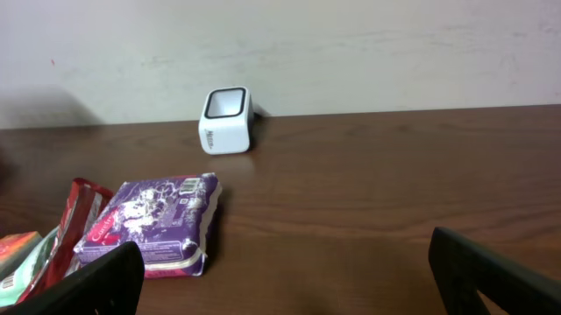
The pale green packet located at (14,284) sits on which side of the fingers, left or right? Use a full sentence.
To center on the pale green packet located at (14,284), the arm must translate left.

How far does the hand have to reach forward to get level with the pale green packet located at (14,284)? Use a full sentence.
Measured along the approach axis, the fingertips are short of the pale green packet located at (14,284) by 12.7 centimeters.

